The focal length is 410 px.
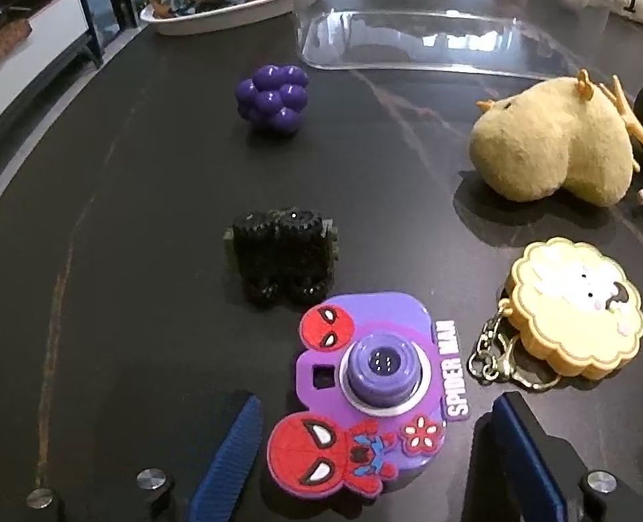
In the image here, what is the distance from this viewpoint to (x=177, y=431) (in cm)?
12.1

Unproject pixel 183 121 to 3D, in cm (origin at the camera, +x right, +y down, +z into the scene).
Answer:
(-8.7, -8.6, 23.7)

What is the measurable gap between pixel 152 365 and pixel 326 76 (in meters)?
0.207

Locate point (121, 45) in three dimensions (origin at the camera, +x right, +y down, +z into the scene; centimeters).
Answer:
(-95.4, -100.3, 156.9)

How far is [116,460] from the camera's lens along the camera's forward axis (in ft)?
0.380

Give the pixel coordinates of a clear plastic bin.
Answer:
(441, 7)

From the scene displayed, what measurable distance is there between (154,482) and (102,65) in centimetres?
186.7

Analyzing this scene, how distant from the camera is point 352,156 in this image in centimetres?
19.7

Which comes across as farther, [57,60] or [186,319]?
[57,60]

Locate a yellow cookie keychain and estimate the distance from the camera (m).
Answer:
(575, 317), 0.117 m

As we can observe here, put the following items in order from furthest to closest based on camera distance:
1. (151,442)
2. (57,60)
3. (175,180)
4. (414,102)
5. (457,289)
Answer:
(57,60), (414,102), (175,180), (457,289), (151,442)

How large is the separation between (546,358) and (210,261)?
0.130 meters

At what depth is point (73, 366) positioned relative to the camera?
0.457ft

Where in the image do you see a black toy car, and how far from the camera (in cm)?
[284, 254], 13.7 cm

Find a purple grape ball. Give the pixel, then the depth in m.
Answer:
[272, 98], 0.193 m

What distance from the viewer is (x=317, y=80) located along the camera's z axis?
0.252 meters

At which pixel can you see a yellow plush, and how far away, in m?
(555, 147), 0.142 m

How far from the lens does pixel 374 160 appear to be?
0.635 ft

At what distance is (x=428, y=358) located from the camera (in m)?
0.109

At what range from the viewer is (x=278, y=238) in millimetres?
133

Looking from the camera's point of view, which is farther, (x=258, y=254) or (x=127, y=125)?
(x=127, y=125)

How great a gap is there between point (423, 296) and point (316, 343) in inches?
1.92
